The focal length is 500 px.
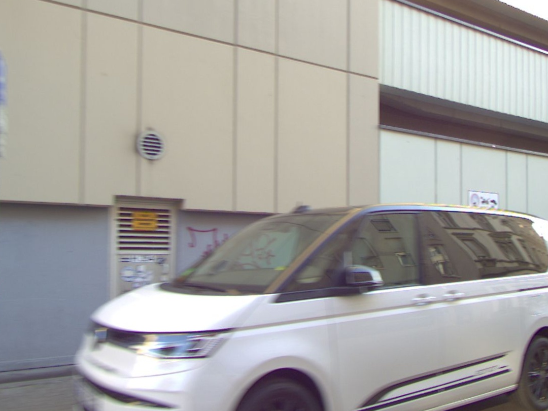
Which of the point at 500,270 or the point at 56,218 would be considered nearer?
the point at 500,270

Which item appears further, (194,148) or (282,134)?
(282,134)

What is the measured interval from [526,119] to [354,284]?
10.7 meters

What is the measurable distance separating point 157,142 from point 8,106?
185 cm

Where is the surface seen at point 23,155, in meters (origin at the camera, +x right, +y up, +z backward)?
(-3.01, 0.58, -5.93)

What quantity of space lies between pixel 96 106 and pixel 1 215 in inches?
69.4

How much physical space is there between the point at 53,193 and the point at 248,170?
283cm

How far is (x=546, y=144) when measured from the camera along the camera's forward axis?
16303 mm

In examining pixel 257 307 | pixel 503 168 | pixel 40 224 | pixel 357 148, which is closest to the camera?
pixel 257 307

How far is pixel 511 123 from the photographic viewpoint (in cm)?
1304

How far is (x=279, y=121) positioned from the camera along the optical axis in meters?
8.04

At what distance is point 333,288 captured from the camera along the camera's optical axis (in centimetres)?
342

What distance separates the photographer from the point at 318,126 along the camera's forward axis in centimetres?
845

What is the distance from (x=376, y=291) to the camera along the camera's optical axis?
12.1 ft

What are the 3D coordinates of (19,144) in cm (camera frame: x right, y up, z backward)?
(-307, 71, -595)

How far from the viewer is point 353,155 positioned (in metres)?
8.80

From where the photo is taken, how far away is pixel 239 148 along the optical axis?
7.58m

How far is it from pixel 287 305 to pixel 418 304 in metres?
1.25

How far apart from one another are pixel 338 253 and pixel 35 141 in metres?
4.30

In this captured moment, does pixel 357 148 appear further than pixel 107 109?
Yes

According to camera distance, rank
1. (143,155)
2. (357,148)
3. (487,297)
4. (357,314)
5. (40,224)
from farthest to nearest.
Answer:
(357,148), (143,155), (40,224), (487,297), (357,314)

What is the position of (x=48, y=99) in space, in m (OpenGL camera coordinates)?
(-2.79, 1.26, -6.14)

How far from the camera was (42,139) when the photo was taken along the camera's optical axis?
6093 millimetres
